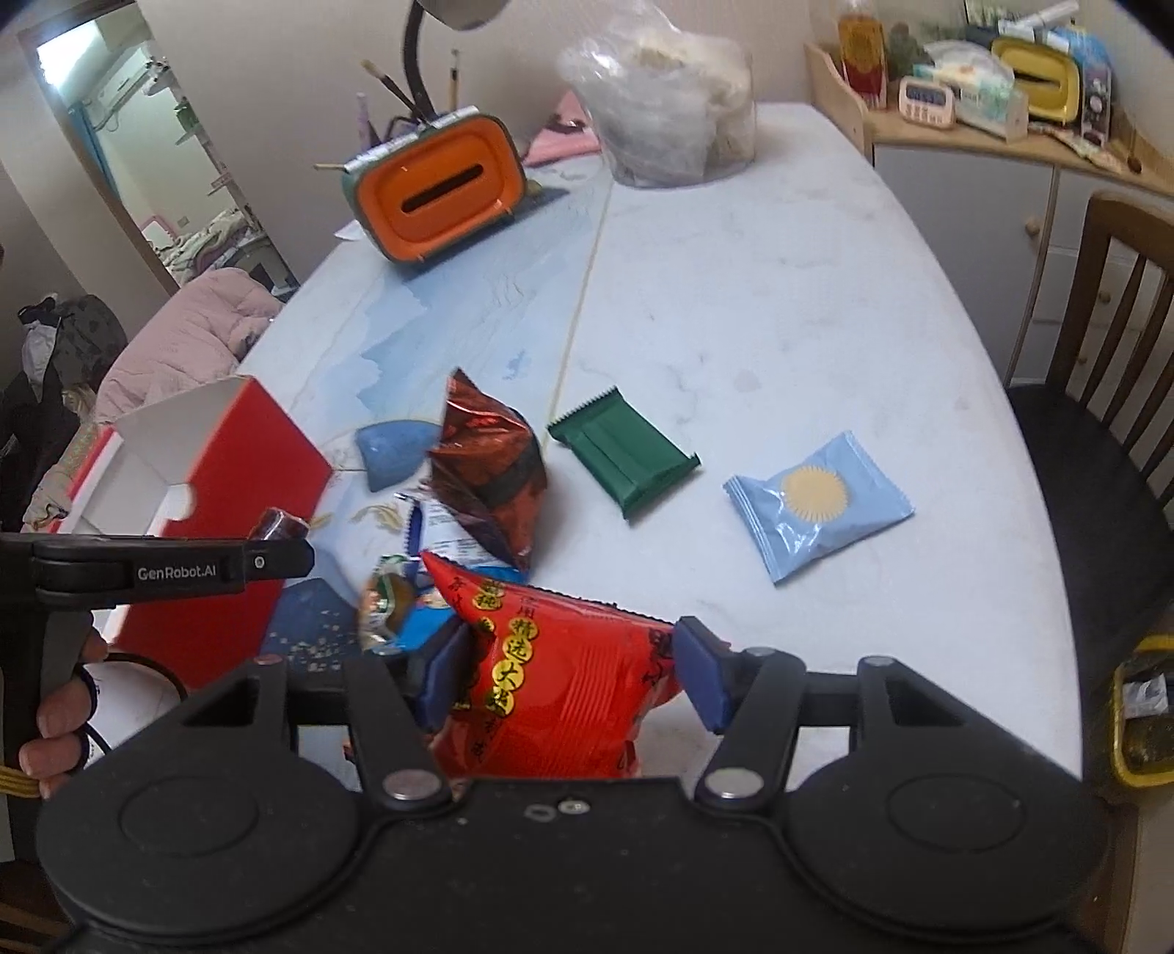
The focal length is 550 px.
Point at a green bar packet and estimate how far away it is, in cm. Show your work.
Position in the image: (624, 456)
Endpoints: (591, 475), (650, 423)
Size in the image = √((650 - 591)² + (475 - 423)²) = 79 px
Physical size ≈ 4.8 cm
Distance = focal length × physical size / size in the image = 550 × 4.8 / 79 = 33.4 cm
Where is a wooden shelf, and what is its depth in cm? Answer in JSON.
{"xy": [954, 125], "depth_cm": 45.7}
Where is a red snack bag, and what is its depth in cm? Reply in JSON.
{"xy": [566, 690], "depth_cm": 12.4}
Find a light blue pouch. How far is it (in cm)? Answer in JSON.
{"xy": [819, 503], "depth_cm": 25.1}
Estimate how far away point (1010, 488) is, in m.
0.233
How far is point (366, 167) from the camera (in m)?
0.459
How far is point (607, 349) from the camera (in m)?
0.390
